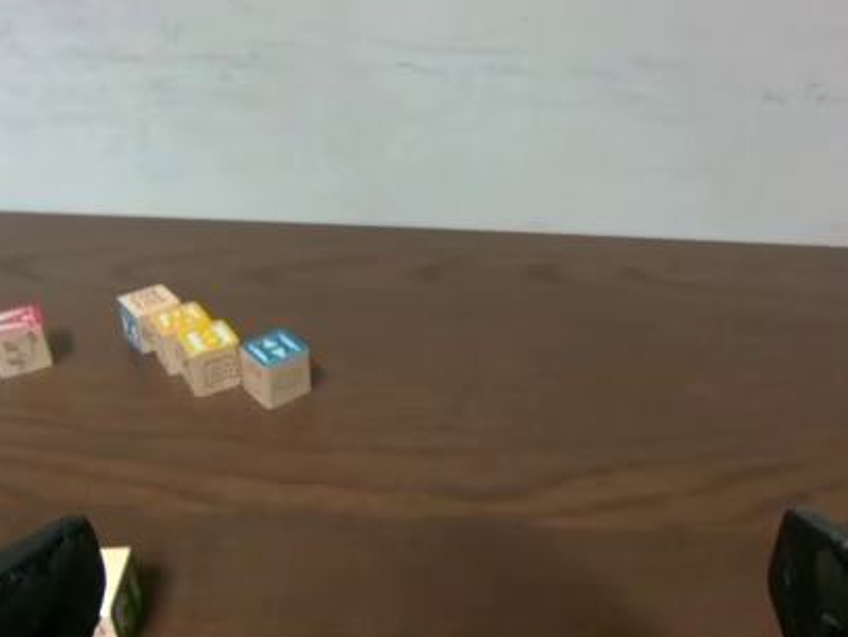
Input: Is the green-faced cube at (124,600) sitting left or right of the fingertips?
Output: Left
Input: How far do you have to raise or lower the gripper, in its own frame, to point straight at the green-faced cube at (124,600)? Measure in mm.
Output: Down by 129 mm
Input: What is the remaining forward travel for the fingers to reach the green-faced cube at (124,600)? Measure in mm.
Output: 115 mm
